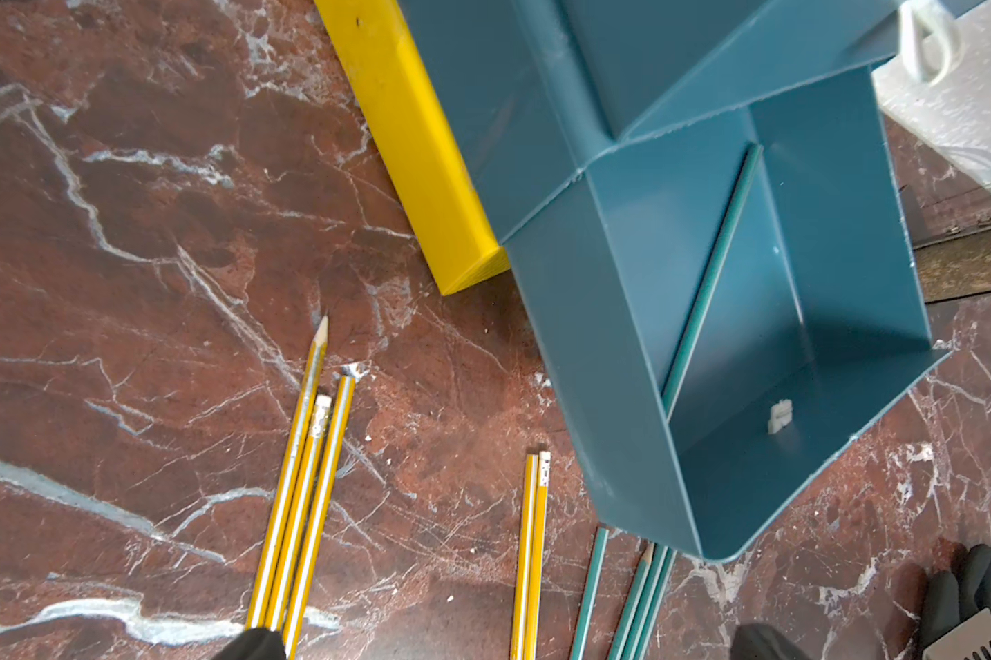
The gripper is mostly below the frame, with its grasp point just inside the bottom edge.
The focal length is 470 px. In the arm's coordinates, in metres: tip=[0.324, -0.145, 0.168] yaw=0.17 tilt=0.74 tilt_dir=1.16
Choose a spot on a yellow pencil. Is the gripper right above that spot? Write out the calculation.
Yellow pencil: pixel (345, 382)
Going straight down, the gripper lands at: (369, 534)
Error right in the image ≈ -0.015 m
Error up in the image ≈ 0.071 m
Image right, in the arm's axes = (cos(yaw), sin(yaw)) = (cos(0.17), sin(0.17)) = (0.986, 0.169)
Image up, in the arm's axes = (-sin(yaw), cos(yaw)) = (-0.169, 0.986)
Move = error right * image right + error up * image up = -0.015 * (0.986, 0.169) + 0.071 * (-0.169, 0.986) = (-0.027, 0.067) m
Goal = tip + move = (0.324, -0.145) + (-0.027, 0.067) = (0.297, -0.078) m
Distance to move = sqrt((-0.027)^2 + 0.067^2) = 0.072 m
Lined up (within 0.02 m)? 0.072 >= 0.02, so no
